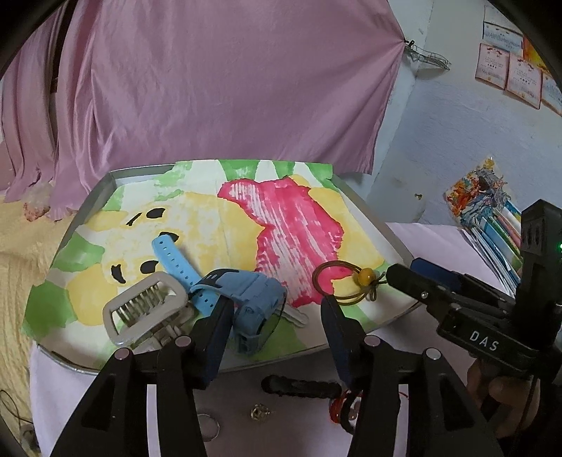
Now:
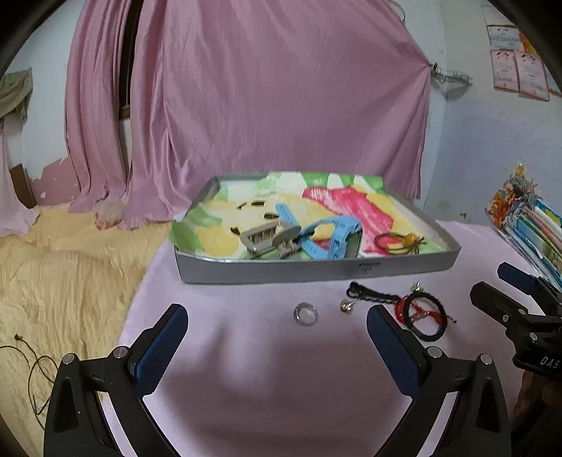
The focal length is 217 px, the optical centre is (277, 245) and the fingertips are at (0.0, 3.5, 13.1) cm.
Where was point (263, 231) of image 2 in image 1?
[136, 296]
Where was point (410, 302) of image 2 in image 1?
[353, 403]
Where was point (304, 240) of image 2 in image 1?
[200, 296]
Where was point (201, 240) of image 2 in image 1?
[73, 299]
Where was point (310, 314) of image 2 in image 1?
[212, 424]
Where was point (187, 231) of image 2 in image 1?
[53, 292]
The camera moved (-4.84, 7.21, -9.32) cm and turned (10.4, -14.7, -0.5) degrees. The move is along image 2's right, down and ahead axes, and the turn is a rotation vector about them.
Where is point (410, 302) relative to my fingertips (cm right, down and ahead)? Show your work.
Match in image 1: (353, 403)
Lens distortion: too large to triangulate
Depth: about 17.1 cm
Right of the camera: about 12.5 cm
Down from the camera: about 5.4 cm
From the fingertips = (right, down, depth) - fingertips = (12.5, 5.4, 17.1) - (0.0, 3.5, 13.1) = (12.5, 1.9, 4.0) cm
Would closing now pinch that exact spot? no
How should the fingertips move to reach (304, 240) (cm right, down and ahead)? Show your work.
Match in image 1: (200, 296)
Lens distortion: small
Corrected for the turn = (200, 296) rotated by (-10.4, 14.7, 0.5) degrees = (255, 335)
Parallax in y = 335 - 240 = 95 px
Pixels from centre = 335 - 245 = 90 px
Depth = (focal length * move down - pixels from centre * move ahead) / parallax = (217 * 7.21 - 90 * (-9.32)) / 95 = (1564.57 - (-838.8)) / 95 = 2403.37 / 95 = 25.3 cm
Right of the camera = (x - centre x) * depth / focal length = (304 - 277) * 25.3 / 217 = 3.1 cm
Down from the camera = (y - centre y) * depth / focal length = (240 - 245) * 25.3 / 217 = -0.6 cm
From the fingertips = (right, down, depth) - fingertips = (3.1, -0.6, 25.3) - (0.0, 3.5, 13.1) = (3.1, -4.1, 12.2) cm
Would closing now pinch that exact spot? no
